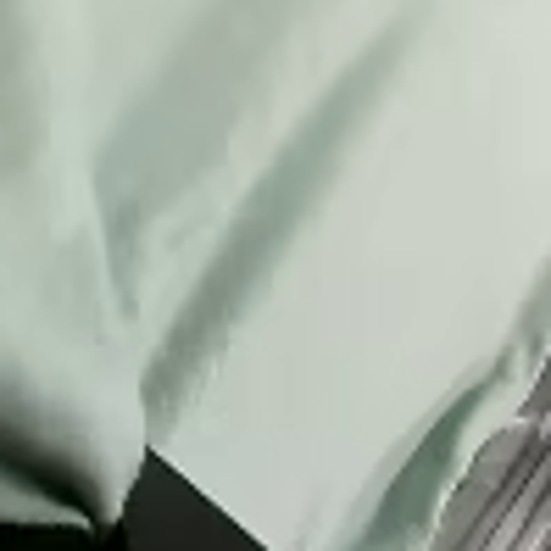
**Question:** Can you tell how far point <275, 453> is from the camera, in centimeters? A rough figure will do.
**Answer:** approx. 37 centimeters

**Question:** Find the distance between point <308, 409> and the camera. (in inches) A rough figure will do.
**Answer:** approx. 15 inches

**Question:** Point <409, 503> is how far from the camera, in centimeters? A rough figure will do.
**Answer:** approx. 47 centimeters

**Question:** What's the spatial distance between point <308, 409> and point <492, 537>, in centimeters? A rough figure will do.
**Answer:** approx. 29 centimeters

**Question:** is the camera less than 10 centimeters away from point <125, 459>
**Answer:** no

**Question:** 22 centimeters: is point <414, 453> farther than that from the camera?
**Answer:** yes

